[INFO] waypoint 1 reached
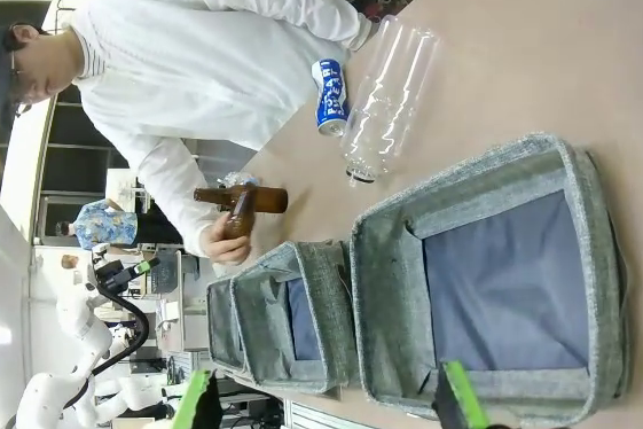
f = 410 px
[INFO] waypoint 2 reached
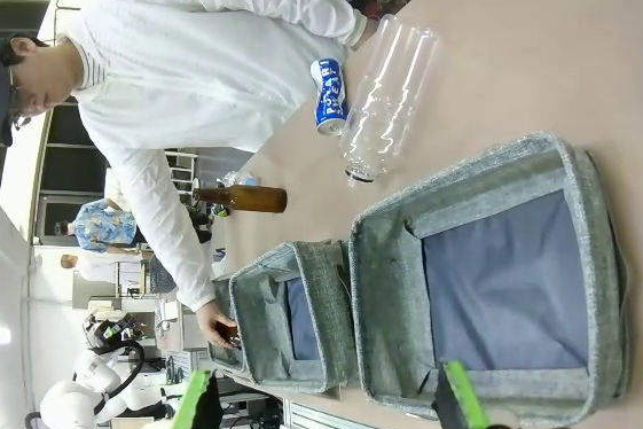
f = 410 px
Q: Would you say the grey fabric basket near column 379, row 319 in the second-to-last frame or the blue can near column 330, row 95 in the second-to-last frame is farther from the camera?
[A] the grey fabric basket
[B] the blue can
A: [B] the blue can
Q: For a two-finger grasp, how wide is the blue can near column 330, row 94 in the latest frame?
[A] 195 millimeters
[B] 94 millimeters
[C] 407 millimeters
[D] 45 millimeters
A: [D] 45 millimeters
